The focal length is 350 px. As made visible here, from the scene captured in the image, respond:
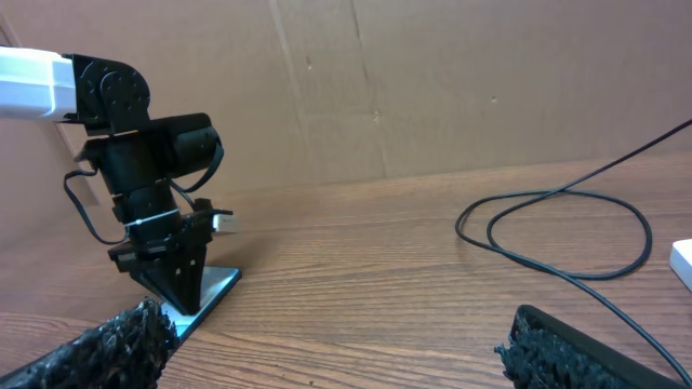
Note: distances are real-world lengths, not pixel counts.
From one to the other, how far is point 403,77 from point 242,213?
0.381m

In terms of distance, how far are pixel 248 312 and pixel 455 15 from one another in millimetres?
494

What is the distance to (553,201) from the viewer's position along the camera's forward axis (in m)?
0.457

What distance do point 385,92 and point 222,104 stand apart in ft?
1.073

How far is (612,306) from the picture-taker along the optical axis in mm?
288

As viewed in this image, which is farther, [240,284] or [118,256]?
[240,284]

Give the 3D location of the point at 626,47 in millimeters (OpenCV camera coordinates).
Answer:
(380, -196, 466)

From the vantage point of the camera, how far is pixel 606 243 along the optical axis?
0.363m

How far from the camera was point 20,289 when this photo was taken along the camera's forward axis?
60.6cm

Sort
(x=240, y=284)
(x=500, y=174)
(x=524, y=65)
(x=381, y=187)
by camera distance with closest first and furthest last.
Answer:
(x=240, y=284) → (x=524, y=65) → (x=500, y=174) → (x=381, y=187)

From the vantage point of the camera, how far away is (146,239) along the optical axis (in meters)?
0.359

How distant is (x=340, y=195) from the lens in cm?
63.9

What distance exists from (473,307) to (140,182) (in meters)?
0.350

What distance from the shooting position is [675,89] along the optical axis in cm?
47.0

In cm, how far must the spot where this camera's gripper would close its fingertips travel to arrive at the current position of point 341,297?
30.4

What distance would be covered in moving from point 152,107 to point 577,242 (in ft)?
2.608

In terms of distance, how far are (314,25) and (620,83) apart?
1.511 ft

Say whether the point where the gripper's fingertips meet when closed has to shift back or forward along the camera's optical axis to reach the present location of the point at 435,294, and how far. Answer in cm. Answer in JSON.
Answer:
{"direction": "forward", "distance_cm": 26.4}

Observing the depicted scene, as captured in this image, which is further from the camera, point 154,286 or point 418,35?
point 418,35

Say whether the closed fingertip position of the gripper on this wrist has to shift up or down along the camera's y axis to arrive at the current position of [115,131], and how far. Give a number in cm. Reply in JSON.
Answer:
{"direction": "up", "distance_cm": 9.3}

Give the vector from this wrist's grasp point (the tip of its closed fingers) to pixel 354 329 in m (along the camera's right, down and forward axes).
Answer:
(0.011, 0.098, 0.248)

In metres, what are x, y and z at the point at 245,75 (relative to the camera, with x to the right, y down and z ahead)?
(-0.180, -0.219, 0.650)

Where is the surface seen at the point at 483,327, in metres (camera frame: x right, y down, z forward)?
(0.124, 0.119, 0.306)

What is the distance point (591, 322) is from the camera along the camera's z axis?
11.23 inches

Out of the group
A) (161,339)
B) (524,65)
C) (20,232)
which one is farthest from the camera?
(20,232)

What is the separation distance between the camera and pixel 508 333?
29.6 centimetres

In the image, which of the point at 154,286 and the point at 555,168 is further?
the point at 555,168
